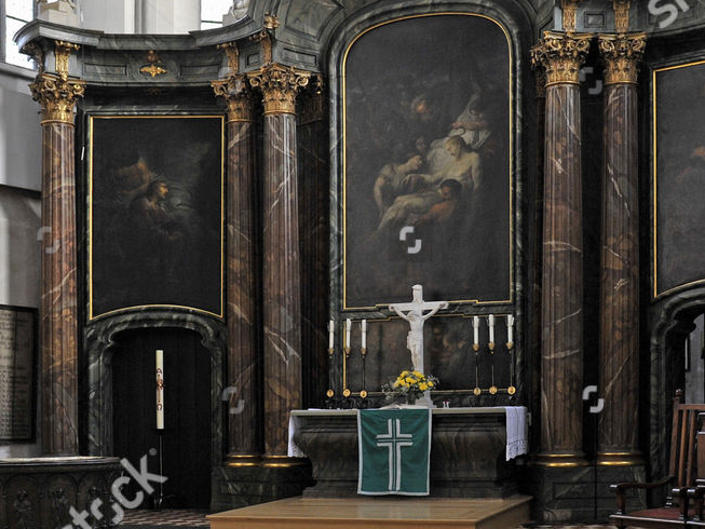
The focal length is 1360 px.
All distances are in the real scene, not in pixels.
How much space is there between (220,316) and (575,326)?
4395 millimetres

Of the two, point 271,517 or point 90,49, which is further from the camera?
point 90,49

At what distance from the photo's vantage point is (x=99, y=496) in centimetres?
733

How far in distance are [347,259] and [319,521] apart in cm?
459

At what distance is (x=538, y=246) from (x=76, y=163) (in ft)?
18.9

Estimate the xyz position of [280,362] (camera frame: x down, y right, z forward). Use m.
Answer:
(1.12, -0.82, 15.67)

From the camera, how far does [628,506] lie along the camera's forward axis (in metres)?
14.1

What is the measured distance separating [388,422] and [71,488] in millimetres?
7206

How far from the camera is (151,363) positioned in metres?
17.0

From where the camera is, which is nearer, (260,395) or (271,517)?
(271,517)

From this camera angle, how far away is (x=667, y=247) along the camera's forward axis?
1450 centimetres

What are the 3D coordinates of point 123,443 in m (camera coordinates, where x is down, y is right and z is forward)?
(2.20, -2.81, 16.95)

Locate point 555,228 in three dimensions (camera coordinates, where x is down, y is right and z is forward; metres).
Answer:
(-0.39, 2.20, 14.67)

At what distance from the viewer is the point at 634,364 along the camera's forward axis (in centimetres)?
1441

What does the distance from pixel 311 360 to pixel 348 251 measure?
1391 millimetres

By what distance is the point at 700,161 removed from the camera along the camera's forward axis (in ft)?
47.2

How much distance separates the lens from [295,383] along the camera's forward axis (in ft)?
51.4

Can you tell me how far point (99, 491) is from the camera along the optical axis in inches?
289

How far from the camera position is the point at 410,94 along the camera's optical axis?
53.0 ft

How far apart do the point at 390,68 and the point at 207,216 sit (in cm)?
286

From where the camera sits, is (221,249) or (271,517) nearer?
(271,517)
